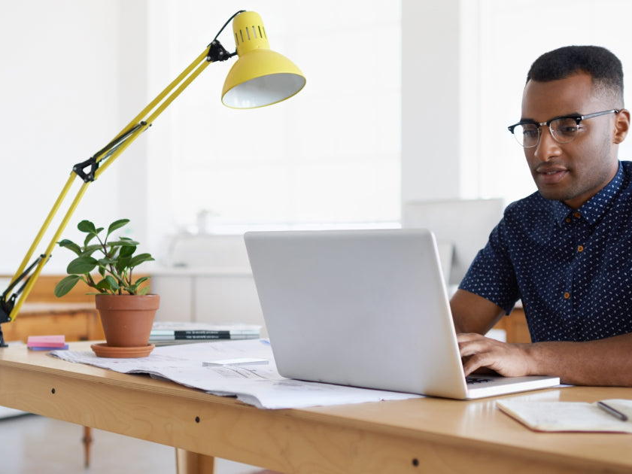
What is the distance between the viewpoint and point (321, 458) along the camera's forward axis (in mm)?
885

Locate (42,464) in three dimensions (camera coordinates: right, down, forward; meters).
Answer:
(-1.03, 0.86, 2.89)

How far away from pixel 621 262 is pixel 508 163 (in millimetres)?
3493

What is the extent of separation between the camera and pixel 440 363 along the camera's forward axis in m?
0.91

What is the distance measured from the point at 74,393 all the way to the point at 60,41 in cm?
458

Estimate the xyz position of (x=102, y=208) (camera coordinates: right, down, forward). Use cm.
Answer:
(-157, -21, 566)

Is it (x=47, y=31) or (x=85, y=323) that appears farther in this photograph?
(x=47, y=31)

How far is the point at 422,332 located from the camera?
0.90m

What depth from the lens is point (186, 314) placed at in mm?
4816

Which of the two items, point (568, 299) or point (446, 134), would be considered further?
point (446, 134)

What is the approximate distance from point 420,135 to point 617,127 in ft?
11.4

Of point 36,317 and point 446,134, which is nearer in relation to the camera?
point 36,317

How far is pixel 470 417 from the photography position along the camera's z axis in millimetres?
835

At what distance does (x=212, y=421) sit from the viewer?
3.29 feet

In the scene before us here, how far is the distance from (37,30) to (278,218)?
2072mm

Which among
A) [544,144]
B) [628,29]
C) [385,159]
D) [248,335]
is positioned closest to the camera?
[544,144]

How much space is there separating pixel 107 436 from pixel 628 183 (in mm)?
2646

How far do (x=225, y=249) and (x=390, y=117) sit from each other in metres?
1.50

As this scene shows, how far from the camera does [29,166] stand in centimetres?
504

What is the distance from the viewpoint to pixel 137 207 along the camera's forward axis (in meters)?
5.78

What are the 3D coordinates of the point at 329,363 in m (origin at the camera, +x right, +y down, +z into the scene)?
(0.02, 0.17, 1.03)

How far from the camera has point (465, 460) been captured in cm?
75

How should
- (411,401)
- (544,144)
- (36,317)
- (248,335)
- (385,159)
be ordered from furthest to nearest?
(385,159), (36,317), (248,335), (544,144), (411,401)
